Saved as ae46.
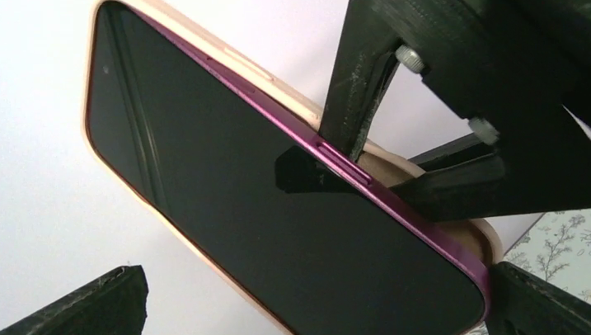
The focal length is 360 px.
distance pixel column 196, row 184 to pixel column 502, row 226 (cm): 50
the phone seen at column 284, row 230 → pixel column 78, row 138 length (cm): 32
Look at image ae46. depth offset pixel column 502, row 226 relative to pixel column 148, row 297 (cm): 12
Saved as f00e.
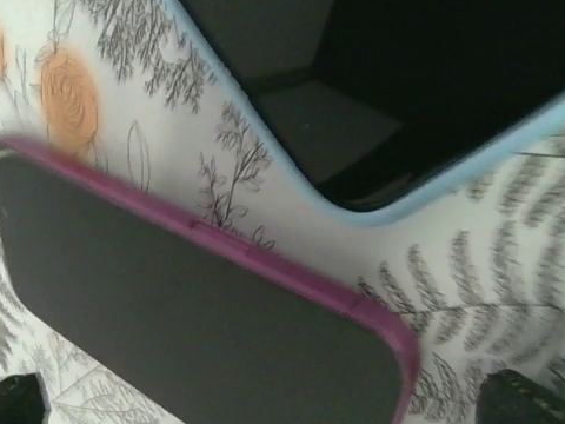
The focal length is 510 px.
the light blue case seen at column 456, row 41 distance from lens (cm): 7
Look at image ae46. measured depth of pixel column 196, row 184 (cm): 13
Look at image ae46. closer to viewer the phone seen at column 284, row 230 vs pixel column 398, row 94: phone seen at column 284, row 230
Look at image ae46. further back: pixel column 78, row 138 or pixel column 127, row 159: pixel column 78, row 138
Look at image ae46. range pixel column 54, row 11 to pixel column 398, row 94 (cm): 36
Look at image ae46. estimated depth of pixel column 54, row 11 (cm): 33
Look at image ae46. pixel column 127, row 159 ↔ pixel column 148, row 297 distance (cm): 28
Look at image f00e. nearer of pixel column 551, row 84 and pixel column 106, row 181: pixel column 551, row 84
